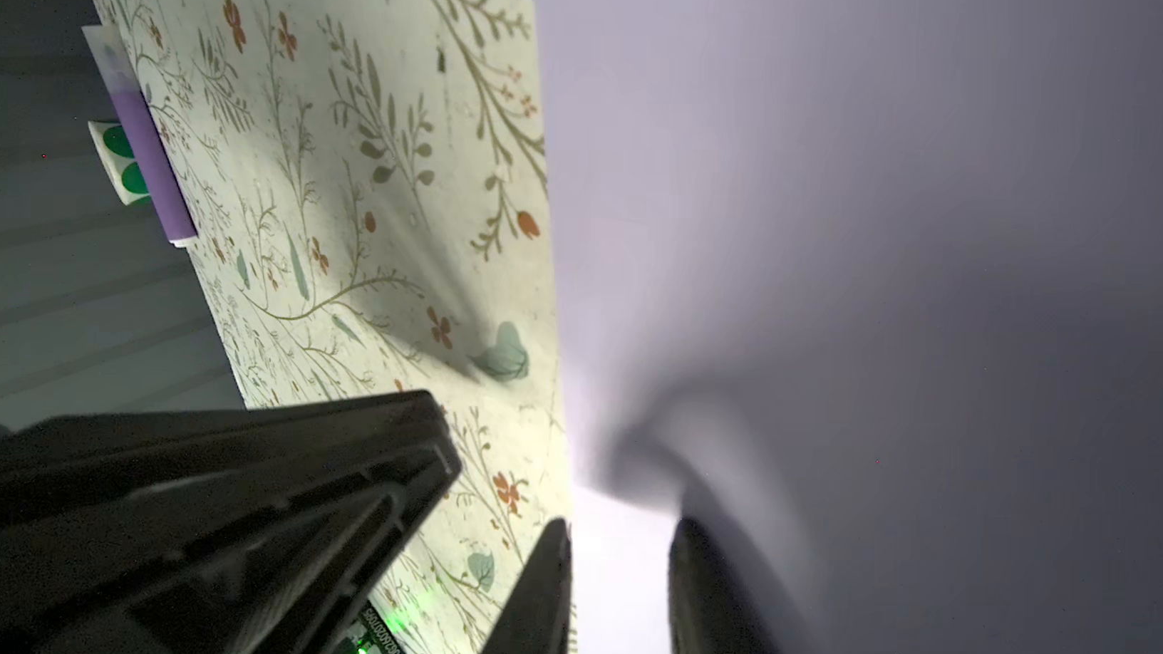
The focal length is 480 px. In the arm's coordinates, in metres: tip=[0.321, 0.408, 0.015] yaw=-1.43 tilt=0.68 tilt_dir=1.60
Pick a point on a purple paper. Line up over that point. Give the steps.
Purple paper: at (107, 47)
Where the gripper would land: (655, 516)
Gap right in the picture: about -0.404 m
Gap up in the picture: about 0.089 m
Picture right, in the arm's axes = (cos(yaw), sin(yaw)) = (cos(-1.43), sin(-1.43)) = (0.140, -0.990)
Picture up, in the arm's axes = (-sin(yaw), cos(yaw)) = (0.990, 0.140)
Move = gap right * picture right + gap up * picture up = -0.404 * (0.140, -0.990) + 0.089 * (0.990, 0.140) = (0.032, 0.412) m
Goal = tip + move = (0.321, 0.408) + (0.032, 0.412) = (0.353, 0.820) m
Length of the move = sqrt(0.032^2 + 0.412^2) = 0.413 m
Already lined up (within 0.02 m)? 0.413 >= 0.02, so no
